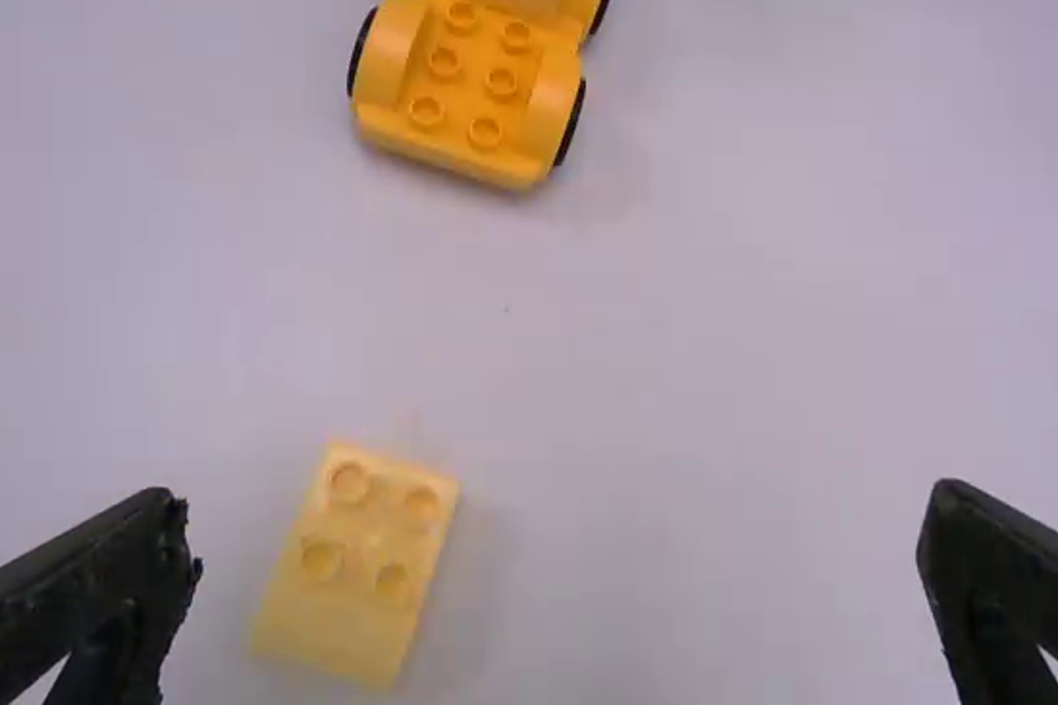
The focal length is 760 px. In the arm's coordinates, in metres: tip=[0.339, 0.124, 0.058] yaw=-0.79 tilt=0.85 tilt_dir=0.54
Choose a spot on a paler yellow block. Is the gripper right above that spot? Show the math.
Paler yellow block: at (351, 578)
Where the gripper would land: (455, 535)
Offset right in the image ≈ -0.023 m
Offset up in the image ≈ -0.009 m
Image right, in the arm's axes = (cos(yaw), sin(yaw)) = (cos(-0.79), sin(-0.79)) = (0.704, -0.710)
Image up, in the arm's axes = (-sin(yaw), cos(yaw)) = (0.710, 0.704)
Move = offset right × image right + offset up × image up = -0.023 × (0.704, -0.710) + (-0.009) × (0.710, 0.704) = (-0.023, 0.010) m
New position = tip + move = (0.339, 0.124) + (-0.023, 0.010) = (0.316, 0.134) m
Distance to move = √((-0.023)² + 0.010²) = 0.025 m
Lined up (within 0.02 m)? 0.025 ≥ 0.02, so no
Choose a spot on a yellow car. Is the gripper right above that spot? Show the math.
Yellow car: at (463, 79)
Where the gripper would land: (455, 535)
Offset right in the image ≈ -0.004 m
Offset up in the image ≈ 0.112 m
Image right, in the arm's axes = (cos(yaw), sin(yaw)) = (cos(-0.79), sin(-0.79)) = (0.704, -0.710)
Image up, in the arm's axes = (-sin(yaw), cos(yaw)) = (0.710, 0.704)
Move = offset right × image right + offset up × image up = -0.004 × (0.704, -0.710) + 0.112 × (0.710, 0.704) = (0.077, 0.082) m
New position = tip + move = (0.339, 0.124) + (0.077, 0.082) = (0.416, 0.206) m
Distance to move = √(0.077² + 0.082²) = 0.112 m
Lined up (within 0.02 m)? 0.112 ≥ 0.02, so no
